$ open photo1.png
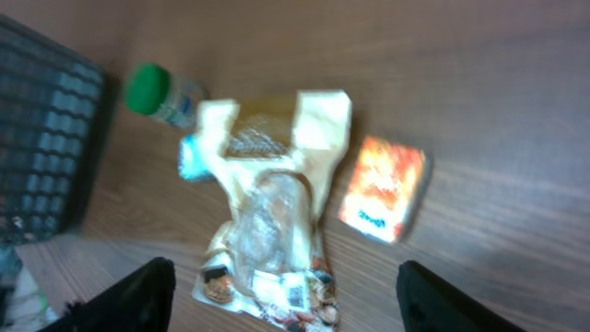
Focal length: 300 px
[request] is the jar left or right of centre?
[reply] Left.
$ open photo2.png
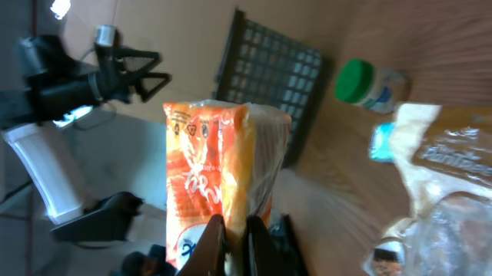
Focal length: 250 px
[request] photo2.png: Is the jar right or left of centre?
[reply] Right.
